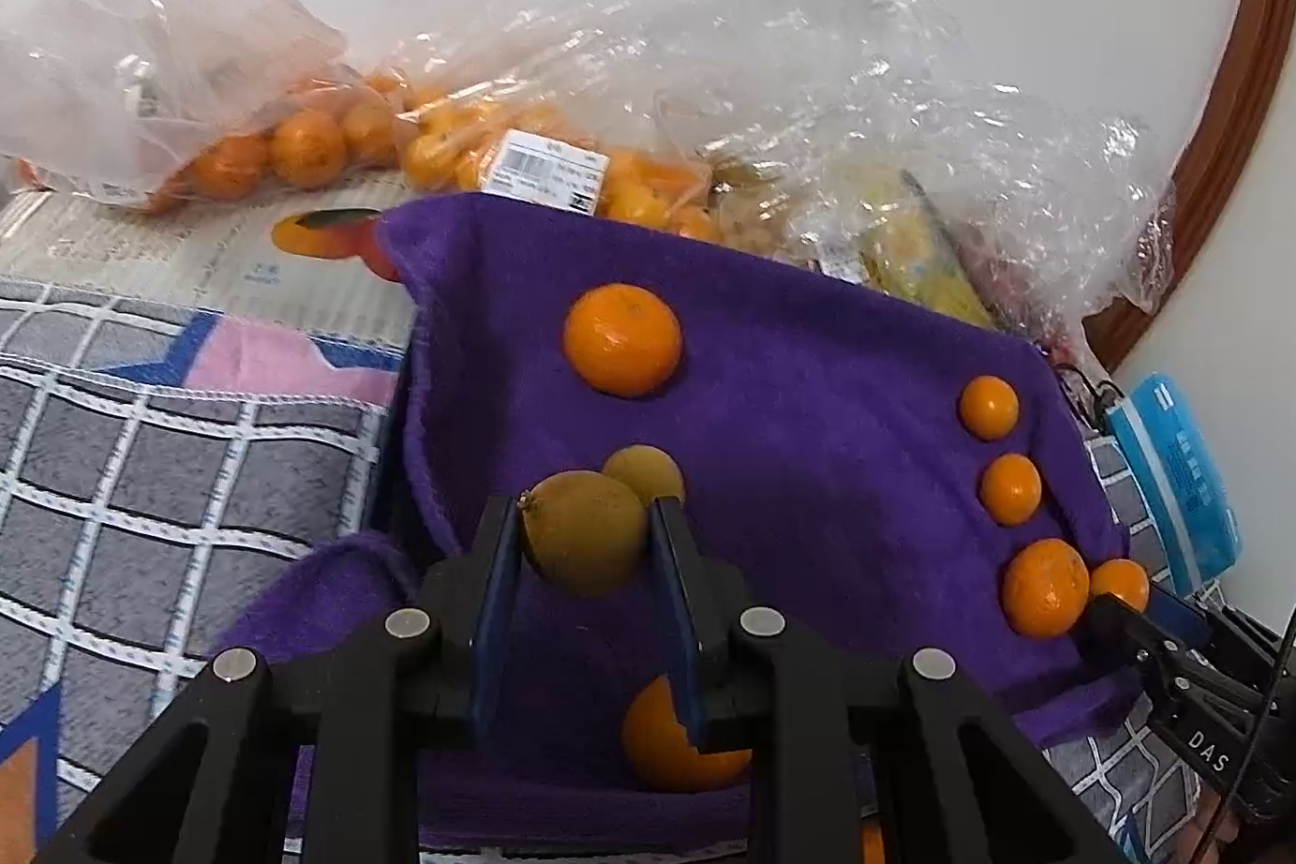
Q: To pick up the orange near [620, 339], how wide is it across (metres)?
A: 0.042 metres
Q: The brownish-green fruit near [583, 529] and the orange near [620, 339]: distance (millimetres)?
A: 93 millimetres
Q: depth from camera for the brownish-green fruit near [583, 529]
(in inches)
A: 4.3 inches
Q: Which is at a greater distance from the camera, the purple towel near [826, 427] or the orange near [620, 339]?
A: the purple towel
